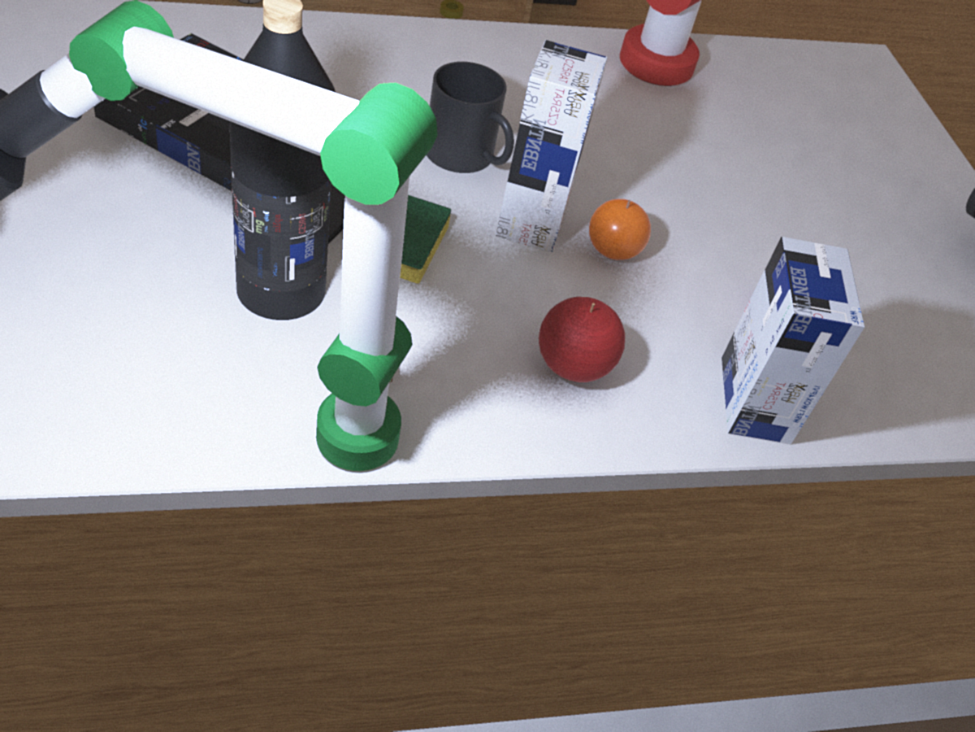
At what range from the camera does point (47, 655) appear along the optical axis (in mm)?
1602

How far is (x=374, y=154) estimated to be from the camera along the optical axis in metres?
0.643

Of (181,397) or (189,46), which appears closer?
(189,46)

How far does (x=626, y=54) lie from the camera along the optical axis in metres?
1.376

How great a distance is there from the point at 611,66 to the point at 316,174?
647 millimetres

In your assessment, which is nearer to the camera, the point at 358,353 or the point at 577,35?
the point at 358,353

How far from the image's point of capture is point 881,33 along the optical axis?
132.78 inches

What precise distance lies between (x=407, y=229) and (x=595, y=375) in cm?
26.0

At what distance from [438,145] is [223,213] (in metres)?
0.256

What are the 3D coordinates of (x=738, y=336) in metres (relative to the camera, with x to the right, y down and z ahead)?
(0.248, -0.029, 1.006)

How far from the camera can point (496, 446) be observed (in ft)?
3.068

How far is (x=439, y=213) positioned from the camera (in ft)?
3.588

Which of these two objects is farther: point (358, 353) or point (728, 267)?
point (728, 267)

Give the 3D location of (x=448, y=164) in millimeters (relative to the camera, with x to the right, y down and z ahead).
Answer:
(-46, -232, 1181)

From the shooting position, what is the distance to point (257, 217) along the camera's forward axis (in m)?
0.900

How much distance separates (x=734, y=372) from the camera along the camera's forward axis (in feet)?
3.285

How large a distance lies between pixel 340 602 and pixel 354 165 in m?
1.217

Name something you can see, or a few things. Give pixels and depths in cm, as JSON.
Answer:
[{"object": "box", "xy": [549, 143], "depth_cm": 102.0}, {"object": "bottle", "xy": [280, 188], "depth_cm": 87.2}]
